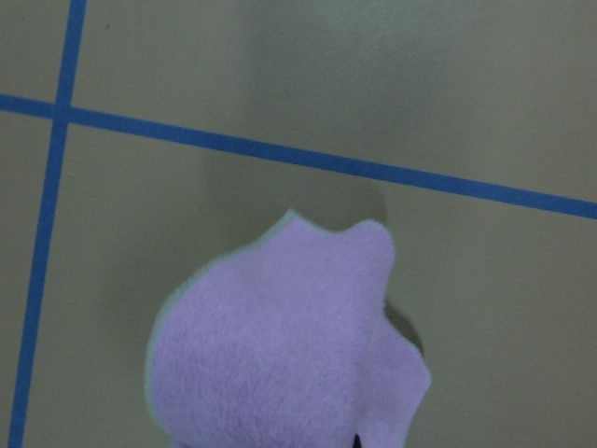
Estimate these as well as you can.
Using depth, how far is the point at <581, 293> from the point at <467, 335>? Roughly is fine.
around 3 inches
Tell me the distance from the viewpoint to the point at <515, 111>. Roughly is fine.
around 11 inches
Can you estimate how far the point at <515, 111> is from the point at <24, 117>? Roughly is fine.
around 12 inches
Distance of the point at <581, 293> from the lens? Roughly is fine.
around 11 inches
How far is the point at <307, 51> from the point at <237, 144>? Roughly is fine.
around 3 inches
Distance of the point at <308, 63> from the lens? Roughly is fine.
around 11 inches
